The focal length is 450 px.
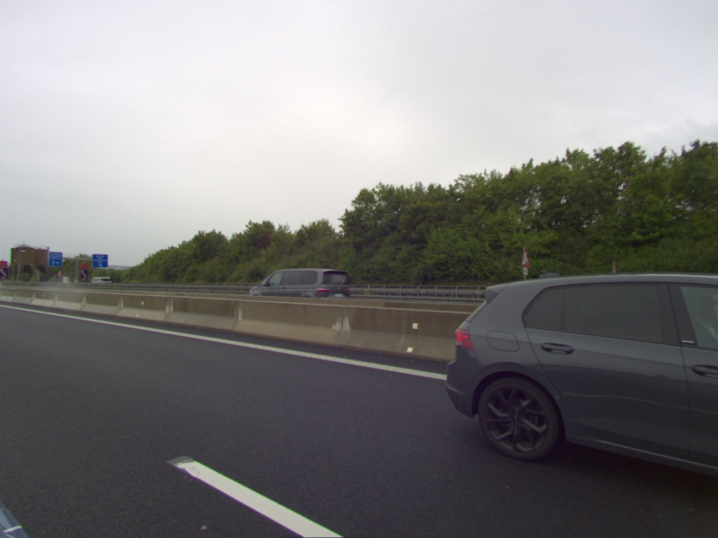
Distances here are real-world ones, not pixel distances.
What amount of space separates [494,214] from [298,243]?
114ft

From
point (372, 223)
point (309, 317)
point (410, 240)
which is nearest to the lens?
point (309, 317)

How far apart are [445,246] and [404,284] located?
143ft

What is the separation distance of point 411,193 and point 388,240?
7.49m

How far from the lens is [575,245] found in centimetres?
4179

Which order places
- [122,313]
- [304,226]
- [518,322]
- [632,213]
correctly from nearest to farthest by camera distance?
[518,322] < [122,313] < [632,213] < [304,226]

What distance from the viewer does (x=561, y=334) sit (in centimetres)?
341

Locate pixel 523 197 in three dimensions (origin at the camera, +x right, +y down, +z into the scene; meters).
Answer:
(18.24, -7.80, 51.03)

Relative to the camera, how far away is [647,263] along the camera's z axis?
36991 millimetres

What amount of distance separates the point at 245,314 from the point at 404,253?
44058 millimetres

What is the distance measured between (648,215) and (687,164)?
12.0m

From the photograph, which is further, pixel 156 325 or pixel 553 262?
pixel 553 262

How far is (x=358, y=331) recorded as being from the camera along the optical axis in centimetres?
872

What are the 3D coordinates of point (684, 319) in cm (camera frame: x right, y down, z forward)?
(210, 32, 304)

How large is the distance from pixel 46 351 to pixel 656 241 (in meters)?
43.5

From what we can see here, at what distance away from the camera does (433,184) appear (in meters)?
56.8

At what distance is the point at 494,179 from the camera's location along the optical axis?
51656 millimetres

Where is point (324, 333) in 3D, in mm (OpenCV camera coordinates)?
(-720, 1291, 9213)

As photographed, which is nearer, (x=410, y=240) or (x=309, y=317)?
(x=309, y=317)

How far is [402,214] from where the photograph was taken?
57.2 m

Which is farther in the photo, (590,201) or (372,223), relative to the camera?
(372,223)

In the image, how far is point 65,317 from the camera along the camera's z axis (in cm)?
1618

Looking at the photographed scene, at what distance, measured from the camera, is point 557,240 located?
42472 millimetres
